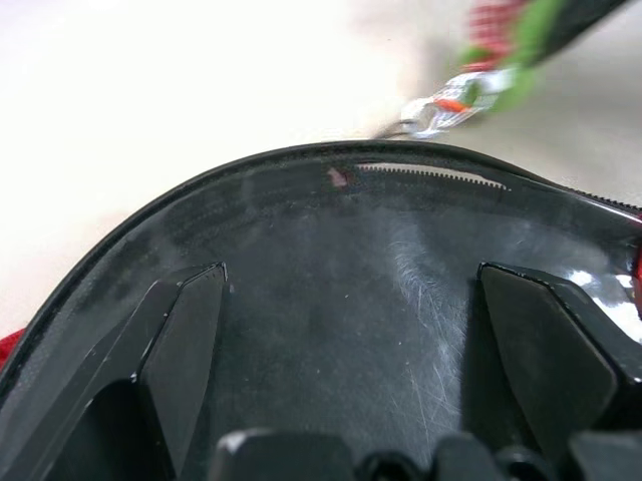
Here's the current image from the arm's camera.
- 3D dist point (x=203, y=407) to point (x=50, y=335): 4 centimetres
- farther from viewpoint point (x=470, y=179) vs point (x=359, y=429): Point (x=470, y=179)
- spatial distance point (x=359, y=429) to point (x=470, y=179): 8 centimetres
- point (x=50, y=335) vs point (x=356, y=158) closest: Point (x=50, y=335)
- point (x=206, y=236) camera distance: 11 centimetres
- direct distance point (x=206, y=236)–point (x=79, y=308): 4 centimetres
